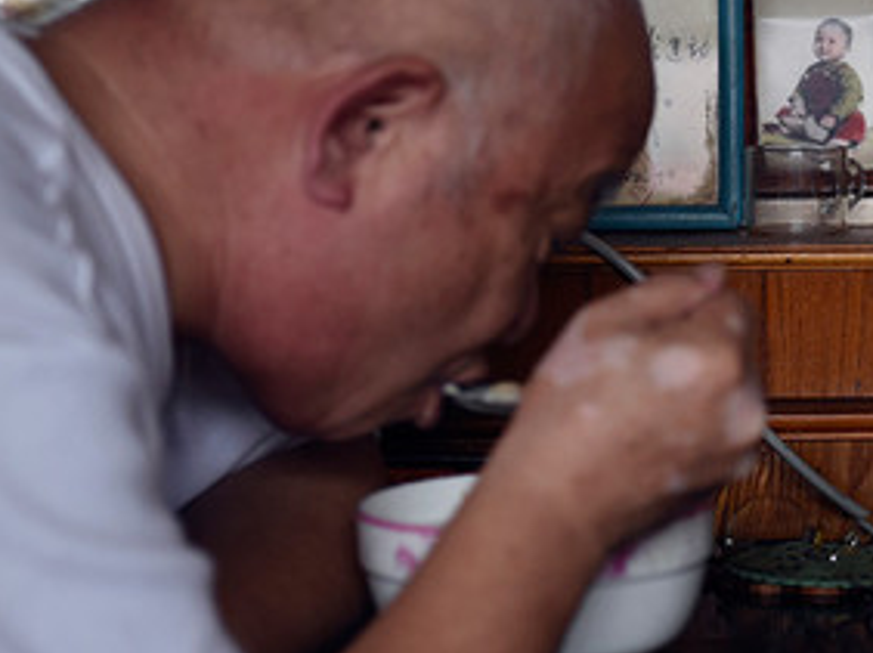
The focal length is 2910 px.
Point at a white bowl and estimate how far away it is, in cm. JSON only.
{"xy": [605, 608], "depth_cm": 111.0}
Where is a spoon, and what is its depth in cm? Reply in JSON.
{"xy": [515, 394], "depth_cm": 123.1}
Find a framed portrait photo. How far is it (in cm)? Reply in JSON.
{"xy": [685, 51], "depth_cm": 145.8}
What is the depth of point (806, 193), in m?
1.45
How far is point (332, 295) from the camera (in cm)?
106.1
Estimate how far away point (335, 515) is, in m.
1.19
